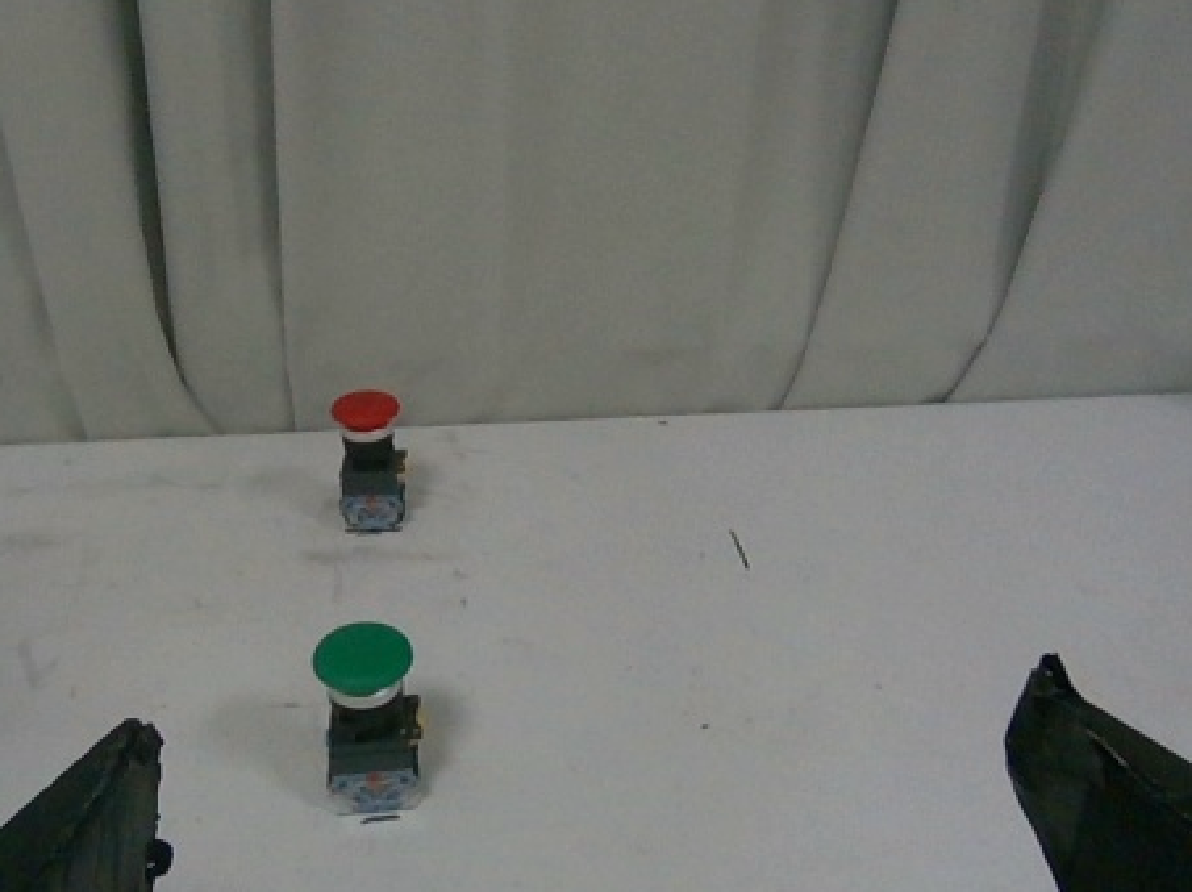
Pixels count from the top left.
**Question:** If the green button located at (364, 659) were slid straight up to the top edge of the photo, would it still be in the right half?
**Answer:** no

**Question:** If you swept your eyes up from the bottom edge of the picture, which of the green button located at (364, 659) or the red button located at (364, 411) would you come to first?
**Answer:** the green button

